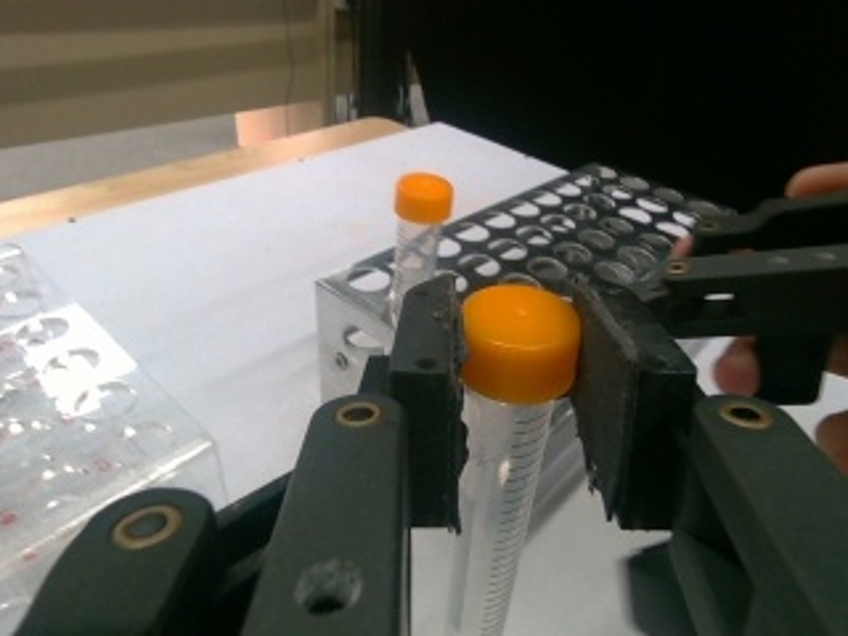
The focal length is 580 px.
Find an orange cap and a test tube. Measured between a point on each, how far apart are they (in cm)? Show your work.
Orange cap: at (422, 205), depth: about 20.4 cm
Test tube: at (512, 374), depth: about 9.2 cm
Difference across the image: about 5.3 cm
Depth difference = 20.4 - 9.2 = 11.2 cm
Total distance = sqrt(difference across the image^2 + depth difference^2) = sqrt(5.3^2 + 11.2^2) = 12.4 cm
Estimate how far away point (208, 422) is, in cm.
27.1
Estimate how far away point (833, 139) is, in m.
0.90
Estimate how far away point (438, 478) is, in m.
0.08
